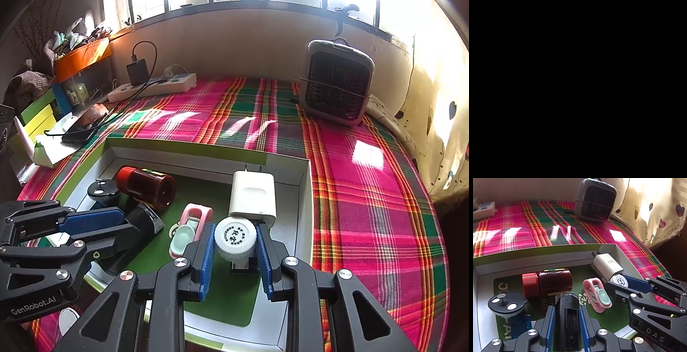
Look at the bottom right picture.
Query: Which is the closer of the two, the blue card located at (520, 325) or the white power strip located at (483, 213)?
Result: Of the blue card located at (520, 325) and the white power strip located at (483, 213), the lower depth value goes to the blue card.
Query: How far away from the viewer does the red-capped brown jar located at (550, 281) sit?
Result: In this image, the depth of the red-capped brown jar located at (550, 281) is roughly 0.130m.
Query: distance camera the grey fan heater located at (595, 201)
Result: The camera sees the grey fan heater located at (595, 201) at a depth of 0.312m.
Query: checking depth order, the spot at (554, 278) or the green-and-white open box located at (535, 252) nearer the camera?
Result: Between the spot at (554, 278) and the green-and-white open box located at (535, 252), the lens is nearest to the spot at (554, 278).
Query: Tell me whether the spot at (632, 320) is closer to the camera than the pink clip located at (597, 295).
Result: Yes.
